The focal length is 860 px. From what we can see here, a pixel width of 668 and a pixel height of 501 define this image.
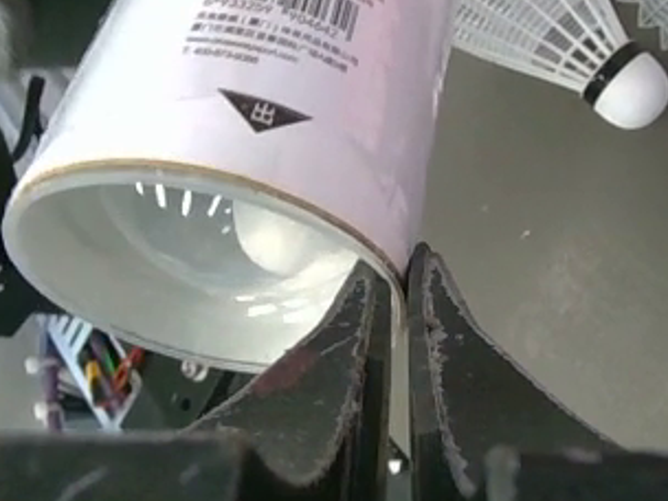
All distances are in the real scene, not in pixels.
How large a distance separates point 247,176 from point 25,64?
5.1cm

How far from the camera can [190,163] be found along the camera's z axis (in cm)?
11.9

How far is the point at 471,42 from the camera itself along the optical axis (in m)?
0.300

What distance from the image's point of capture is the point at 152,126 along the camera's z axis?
4.85 inches

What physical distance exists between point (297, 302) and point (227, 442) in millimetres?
128

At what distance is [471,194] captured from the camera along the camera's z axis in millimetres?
341

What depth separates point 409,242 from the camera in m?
0.136

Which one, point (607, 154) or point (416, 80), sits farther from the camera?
point (607, 154)

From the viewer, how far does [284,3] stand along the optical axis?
0.440ft

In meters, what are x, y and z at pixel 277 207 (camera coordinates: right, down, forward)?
(-0.008, -0.006, 0.121)

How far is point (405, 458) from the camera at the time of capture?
91mm

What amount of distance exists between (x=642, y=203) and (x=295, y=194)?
0.204m

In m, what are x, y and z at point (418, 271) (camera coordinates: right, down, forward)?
(0.013, 0.003, 0.133)

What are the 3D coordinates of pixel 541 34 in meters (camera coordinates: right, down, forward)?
(0.070, -0.073, 0.280)

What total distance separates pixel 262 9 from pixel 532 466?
110 millimetres

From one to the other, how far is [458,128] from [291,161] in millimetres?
236

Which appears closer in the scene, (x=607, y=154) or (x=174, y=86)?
(x=174, y=86)

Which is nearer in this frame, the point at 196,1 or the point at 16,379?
the point at 196,1

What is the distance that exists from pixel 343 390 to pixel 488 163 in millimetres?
257

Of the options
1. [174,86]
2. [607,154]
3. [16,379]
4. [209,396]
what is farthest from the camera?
[16,379]

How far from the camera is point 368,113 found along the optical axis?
0.436 feet

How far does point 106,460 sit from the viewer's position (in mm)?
36

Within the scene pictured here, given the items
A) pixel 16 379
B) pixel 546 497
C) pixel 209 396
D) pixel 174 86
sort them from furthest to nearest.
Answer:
pixel 16 379, pixel 209 396, pixel 174 86, pixel 546 497
